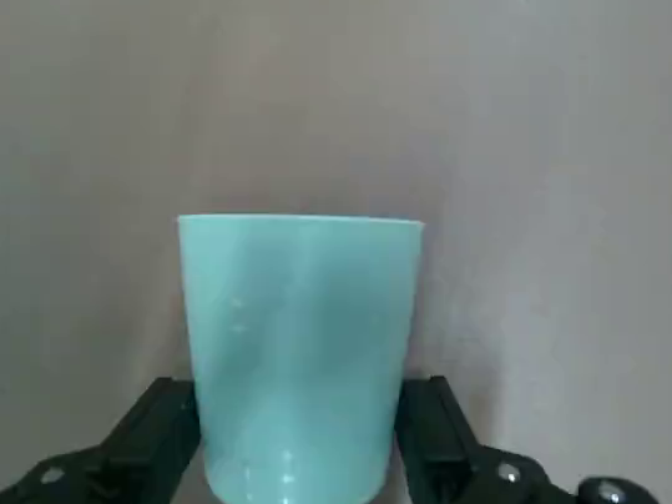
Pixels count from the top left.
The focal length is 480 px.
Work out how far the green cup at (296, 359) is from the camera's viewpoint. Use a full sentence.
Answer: The distance from the camera to the green cup at (296, 359) is 0.120 m.
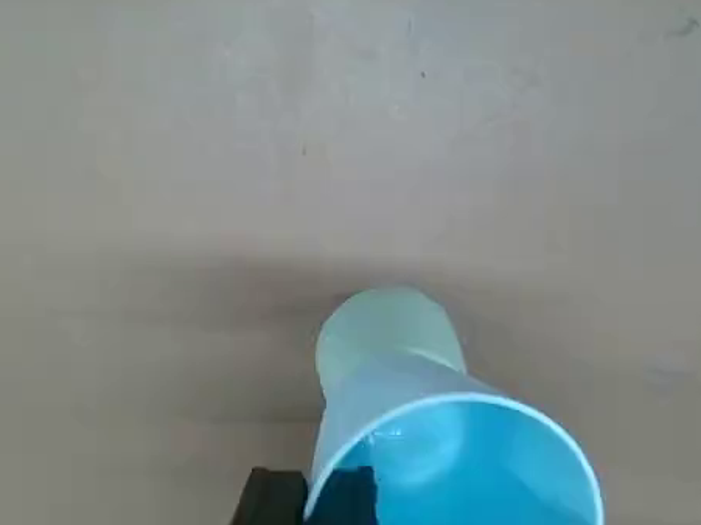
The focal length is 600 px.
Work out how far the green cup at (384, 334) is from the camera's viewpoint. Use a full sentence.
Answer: The distance from the camera to the green cup at (384, 334) is 0.265 m.
